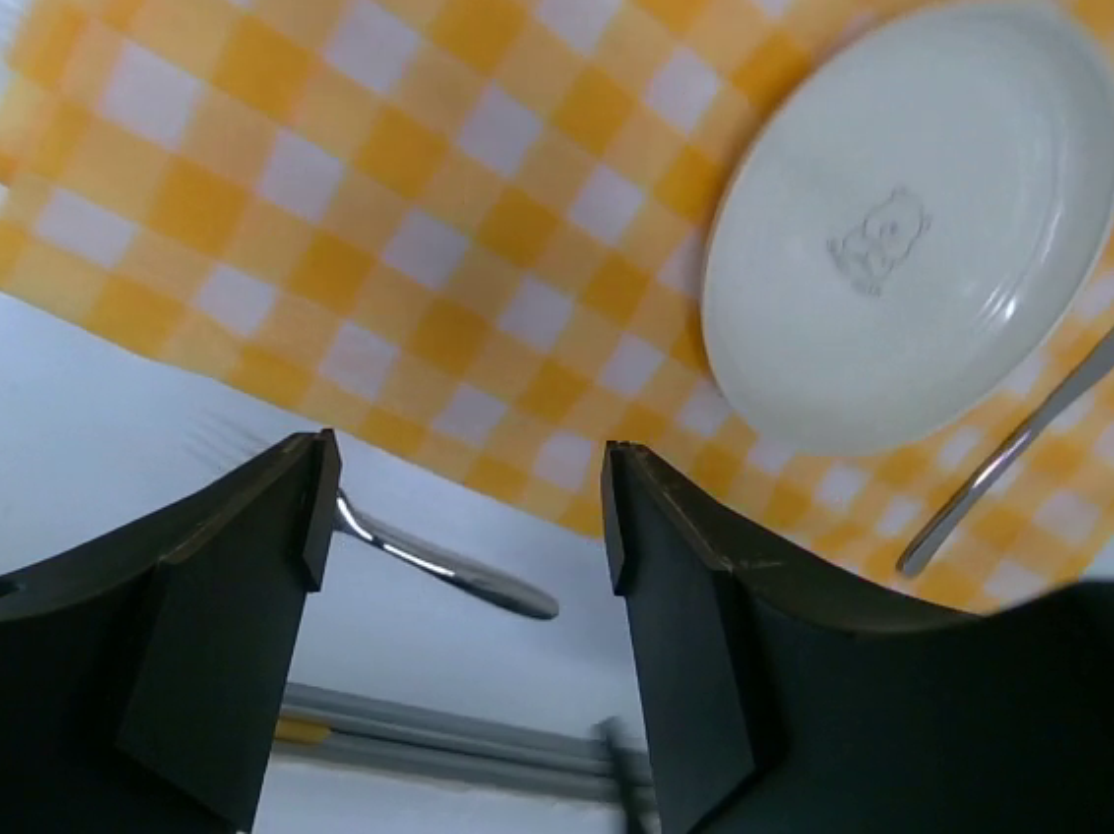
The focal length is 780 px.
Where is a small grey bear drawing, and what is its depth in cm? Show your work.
Pixel: (882, 238)
Opposite edges: (844, 275), (926, 211)
Size in the image = √((926 - 844)² + (275 - 211)²) = 104 px
True size ≈ 4.5 cm
Distance from the camera = focal length · true size / size in the image = 780 · 4.5 / 104 = 33.8 cm
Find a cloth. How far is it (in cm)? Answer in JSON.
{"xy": [374, 160], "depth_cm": 27.1}
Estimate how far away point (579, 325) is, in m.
0.318
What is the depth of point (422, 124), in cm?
27.0
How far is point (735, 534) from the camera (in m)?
0.096
